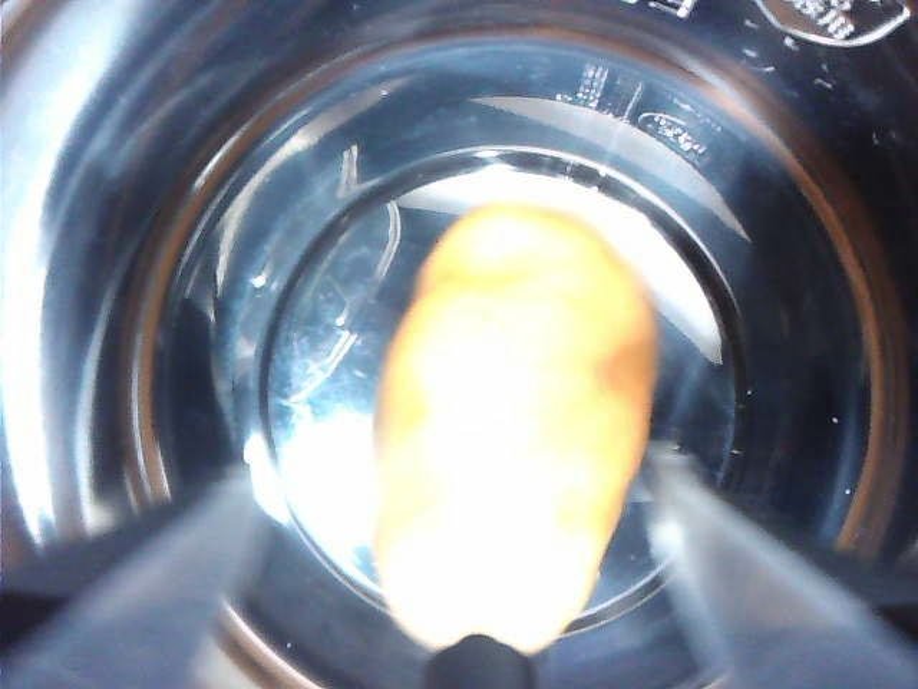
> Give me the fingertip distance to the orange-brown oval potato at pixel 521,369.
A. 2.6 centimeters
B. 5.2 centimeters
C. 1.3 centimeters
A.
